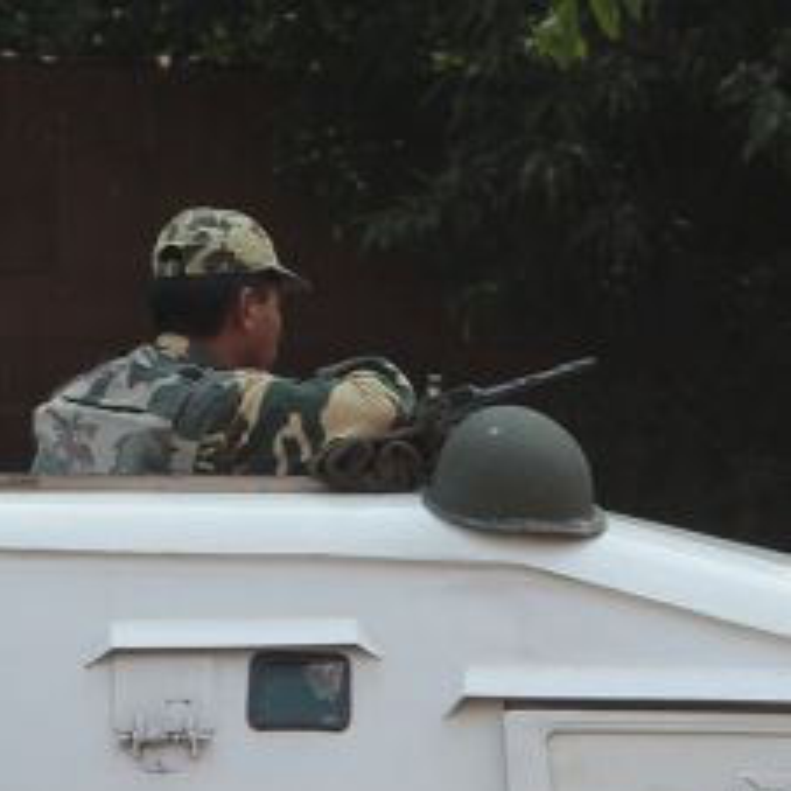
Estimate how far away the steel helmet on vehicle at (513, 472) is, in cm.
1482.8
